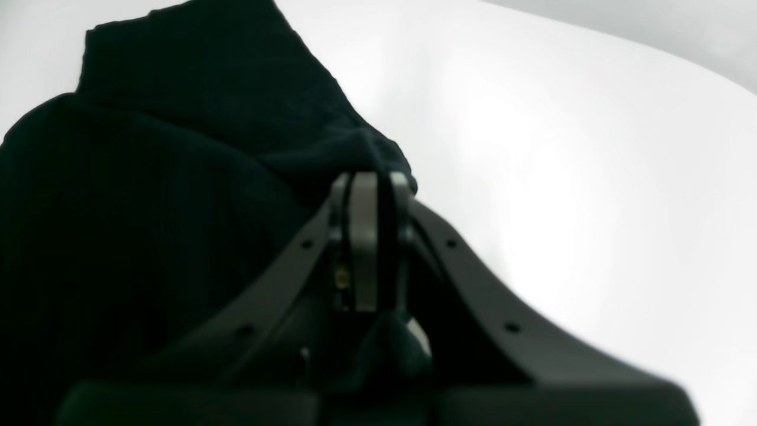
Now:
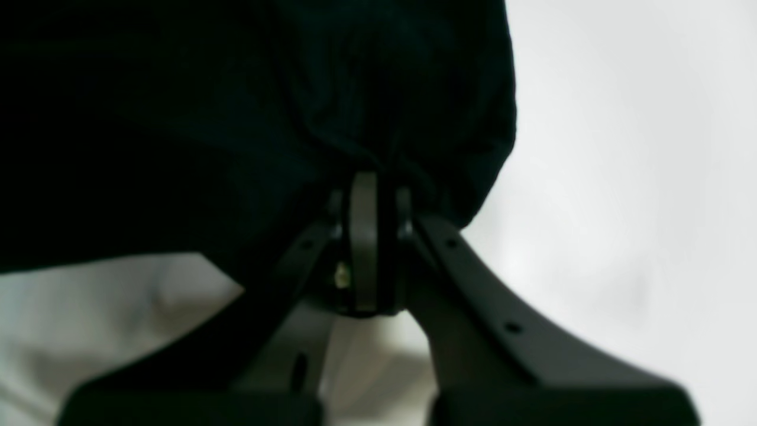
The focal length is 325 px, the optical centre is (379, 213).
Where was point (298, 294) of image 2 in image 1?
on the gripper
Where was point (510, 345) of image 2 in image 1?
on the gripper
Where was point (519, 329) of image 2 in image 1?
on the gripper
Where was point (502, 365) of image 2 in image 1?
on the gripper
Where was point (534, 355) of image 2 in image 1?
on the gripper
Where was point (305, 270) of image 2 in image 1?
on the gripper
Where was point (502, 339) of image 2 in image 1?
on the gripper
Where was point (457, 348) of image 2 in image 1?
on the gripper
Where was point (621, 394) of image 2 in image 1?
on the gripper
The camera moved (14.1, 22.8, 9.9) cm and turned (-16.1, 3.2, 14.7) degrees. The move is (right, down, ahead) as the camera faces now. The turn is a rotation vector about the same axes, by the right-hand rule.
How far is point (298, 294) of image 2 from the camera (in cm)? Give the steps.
Same point in image 1: it moves with the camera, so can't triangulate
Estimated depth ≈ 6.7 cm
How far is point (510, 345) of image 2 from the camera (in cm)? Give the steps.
Same point in image 1: it moves with the camera, so can't triangulate
Estimated depth ≈ 5.4 cm
